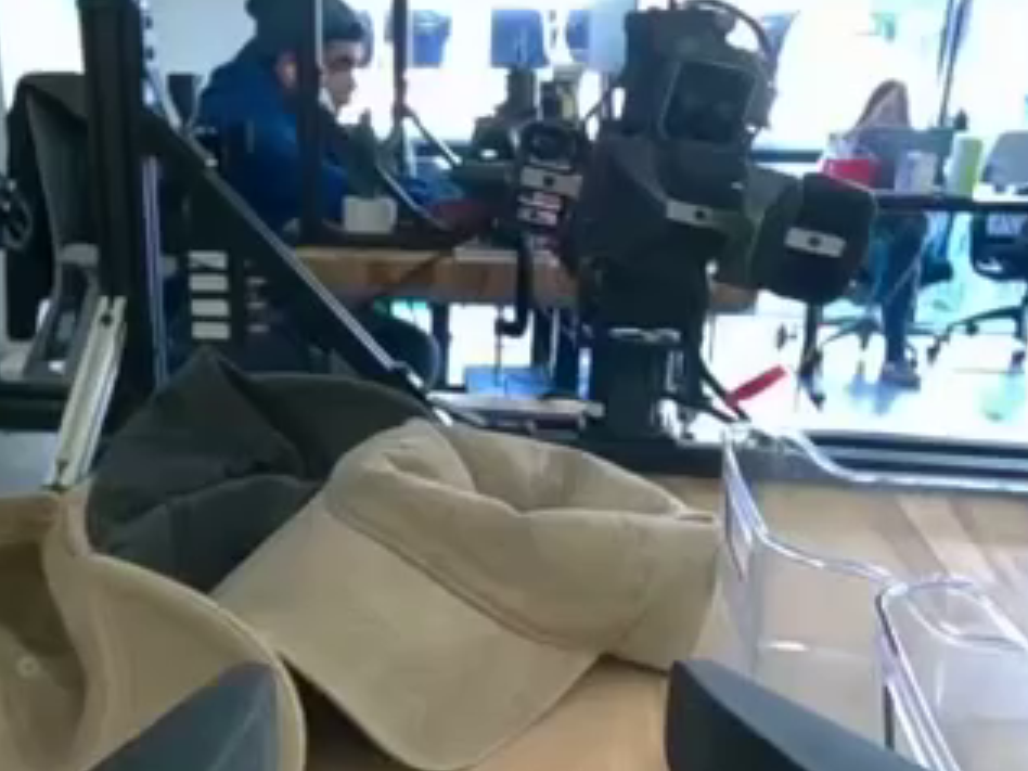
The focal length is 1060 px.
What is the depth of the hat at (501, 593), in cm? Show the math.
Physical size ≈ 14.5 cm
Edges: (350, 454), (585, 669)
Apparent size = sqrt((585 - 350)^2 + (669 - 454)^2) = 319 px
Depth = focal length * physical size / apparent size = 1060 * 14.5 / 319 = 48.2 cm
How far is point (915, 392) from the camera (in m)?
4.078
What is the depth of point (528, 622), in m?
0.473
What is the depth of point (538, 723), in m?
0.444
